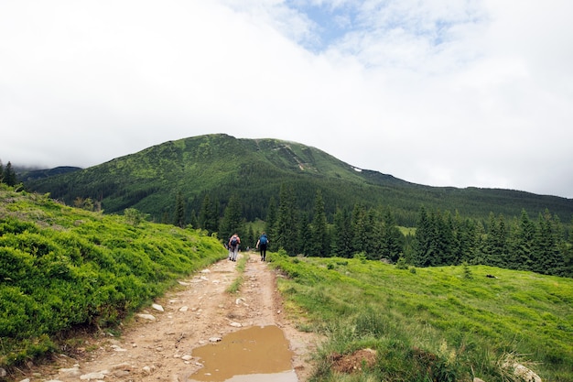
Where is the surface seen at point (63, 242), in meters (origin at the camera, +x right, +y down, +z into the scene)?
(-8.03, 1.85, 10.47)

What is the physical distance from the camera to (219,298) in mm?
13148

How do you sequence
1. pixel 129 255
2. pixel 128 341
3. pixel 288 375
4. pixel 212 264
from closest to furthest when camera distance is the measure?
1. pixel 288 375
2. pixel 128 341
3. pixel 129 255
4. pixel 212 264

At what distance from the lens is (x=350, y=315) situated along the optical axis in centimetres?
1112

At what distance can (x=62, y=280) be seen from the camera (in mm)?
8531

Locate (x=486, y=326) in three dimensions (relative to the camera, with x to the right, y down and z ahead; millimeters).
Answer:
(12169, 8243, 17672)

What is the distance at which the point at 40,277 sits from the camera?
8148mm

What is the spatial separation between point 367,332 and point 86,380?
750 centimetres

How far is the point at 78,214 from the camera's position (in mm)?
18453

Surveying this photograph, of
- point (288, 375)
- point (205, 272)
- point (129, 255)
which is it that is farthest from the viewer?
point (205, 272)

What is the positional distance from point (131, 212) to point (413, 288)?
27780mm

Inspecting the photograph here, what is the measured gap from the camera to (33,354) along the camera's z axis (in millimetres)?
6293

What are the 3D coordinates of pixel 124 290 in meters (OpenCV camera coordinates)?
(-5.84, 3.60, 10.49)

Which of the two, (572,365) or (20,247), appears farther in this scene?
(572,365)

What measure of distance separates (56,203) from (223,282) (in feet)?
42.4

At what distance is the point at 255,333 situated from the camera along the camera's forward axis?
955 centimetres

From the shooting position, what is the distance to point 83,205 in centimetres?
2747

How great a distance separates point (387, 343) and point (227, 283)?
10656mm

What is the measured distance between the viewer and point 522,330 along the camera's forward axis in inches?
757

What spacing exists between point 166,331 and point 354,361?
235 inches

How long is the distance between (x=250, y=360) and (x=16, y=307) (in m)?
5.66

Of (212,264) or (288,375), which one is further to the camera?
(212,264)

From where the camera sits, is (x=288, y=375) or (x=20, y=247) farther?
(x=20, y=247)
